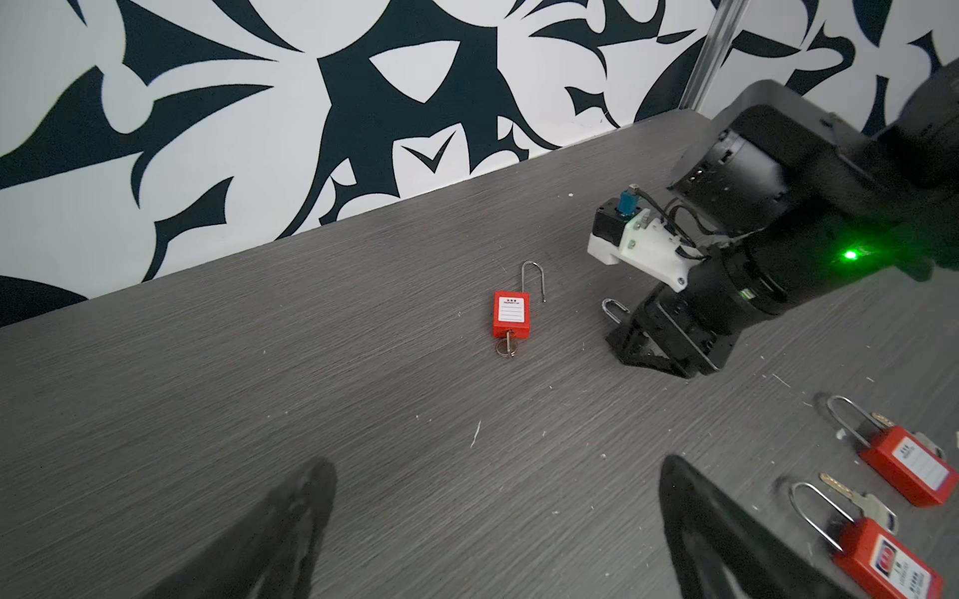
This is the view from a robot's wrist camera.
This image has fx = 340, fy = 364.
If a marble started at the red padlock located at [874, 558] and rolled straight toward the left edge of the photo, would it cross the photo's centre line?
Yes

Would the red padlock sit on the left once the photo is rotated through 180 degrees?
Yes

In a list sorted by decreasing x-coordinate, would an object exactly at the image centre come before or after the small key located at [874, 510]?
After

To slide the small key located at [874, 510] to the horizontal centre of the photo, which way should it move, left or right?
Left

